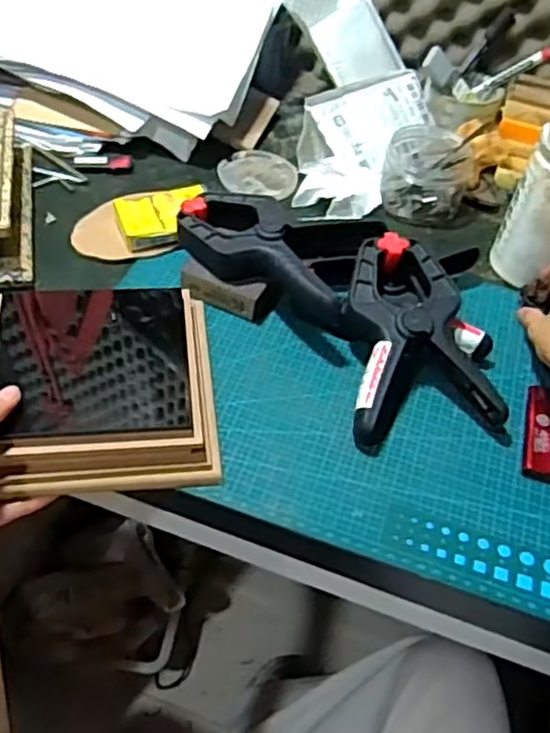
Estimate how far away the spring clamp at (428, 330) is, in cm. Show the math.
Endpoints: (377, 237), (375, 453)
Real size: about 16.5 cm
Size in pixels = sqrt((377 - 375)^2 + (453 - 237)^2) = 216 px
Focal length: about 700 px
Distance from the camera = focal length * real size / size in pixels = 700 * 16.5 / 216 = 53.5 cm
